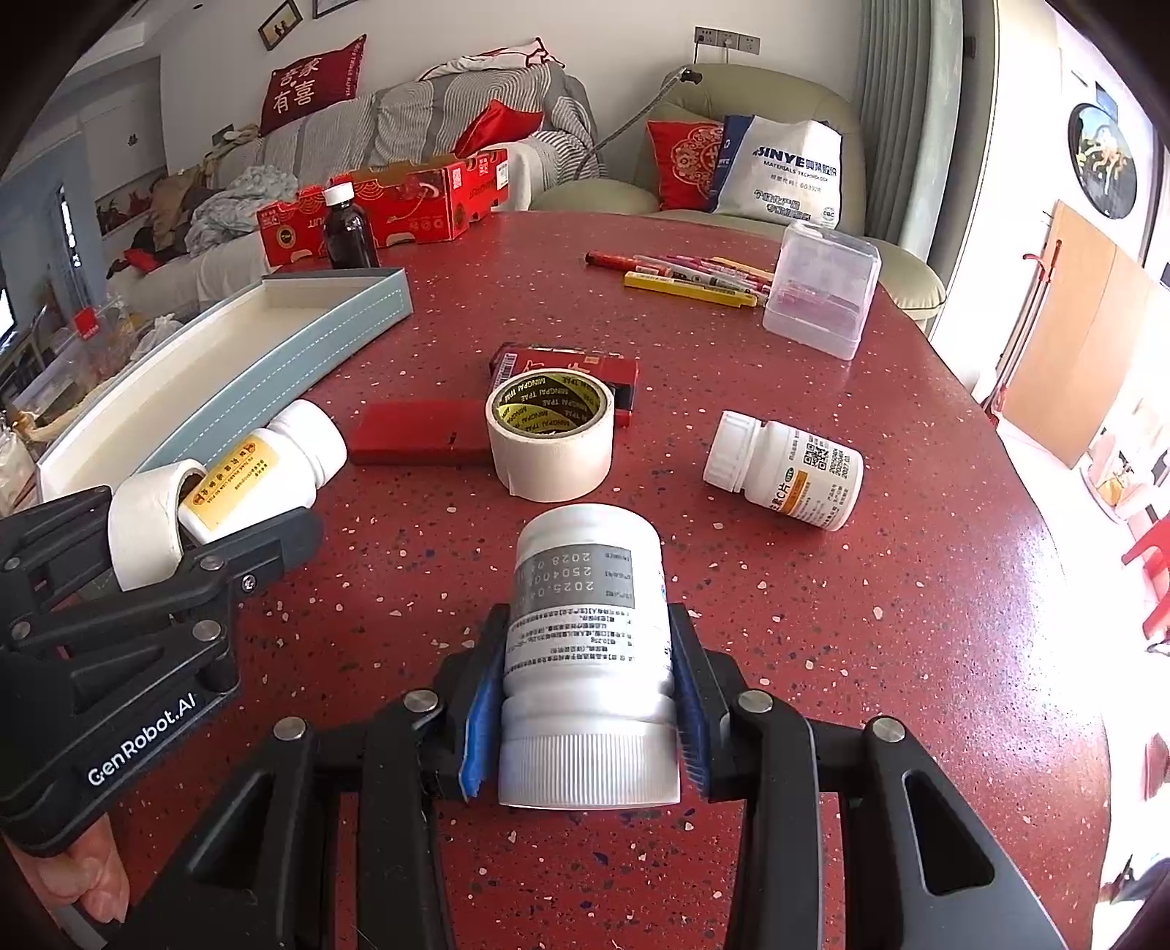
[request] Which object is smaller, the white pill bottle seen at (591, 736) or the grey label, in terms of real physical size?
A) the white pill bottle
B) the grey label
[reply] B) the grey label
[request] To bring the grey label over to the red box seen at (428, 202), does the robot need to move it down or up in the image?
A) down
B) up
[reply] B) up
[request] Which direction on screen, down or up, brings the white pill bottle to the grey label?
A) down
B) up
[reply] B) up
[request] So to get the red box seen at (428, 202) to the grey label, are we moving it closer to the camera or farther from the camera?
A) closer
B) farther
[reply] A) closer
[request] Would carrying the red box seen at (428, 202) to the white pill bottle move it farther from the camera or closer to the camera?
A) closer
B) farther
[reply] A) closer
